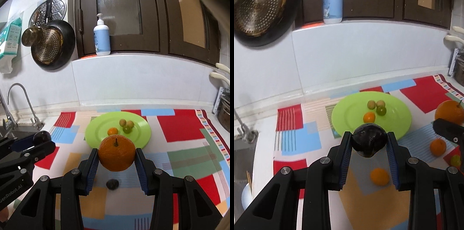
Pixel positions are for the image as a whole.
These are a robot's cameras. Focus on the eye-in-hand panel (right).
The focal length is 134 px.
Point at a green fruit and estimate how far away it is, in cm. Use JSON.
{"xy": [381, 110], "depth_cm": 37.6}
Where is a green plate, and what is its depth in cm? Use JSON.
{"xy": [399, 121], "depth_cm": 35.8}
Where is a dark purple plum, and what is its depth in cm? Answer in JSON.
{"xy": [369, 140], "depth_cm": 10.4}
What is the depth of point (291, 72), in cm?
35.6
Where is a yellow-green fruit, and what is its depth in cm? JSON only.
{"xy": [455, 160], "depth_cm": 23.5}
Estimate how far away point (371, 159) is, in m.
0.274
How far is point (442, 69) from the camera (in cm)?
62.3
